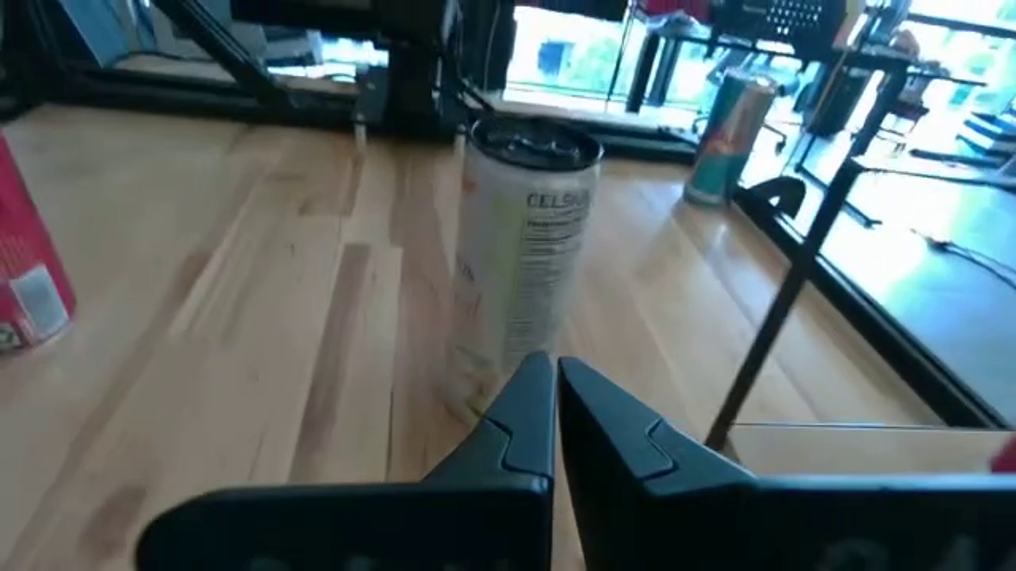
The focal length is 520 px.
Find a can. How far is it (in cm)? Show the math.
Location: (532, 252)
Opposite edges: (456, 258), (570, 275)
Span in pixels = sqrt((570 - 456)**2 + (275 - 258)**2) = 115 px
Actual span ~ 5.0 cm
Distance from the camera = focal length * actual span / span in pixels = 520 * 5.0 / 115 = 22.6 cm
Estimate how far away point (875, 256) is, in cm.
248.5
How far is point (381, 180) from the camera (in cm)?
49.5
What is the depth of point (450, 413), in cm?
28.9
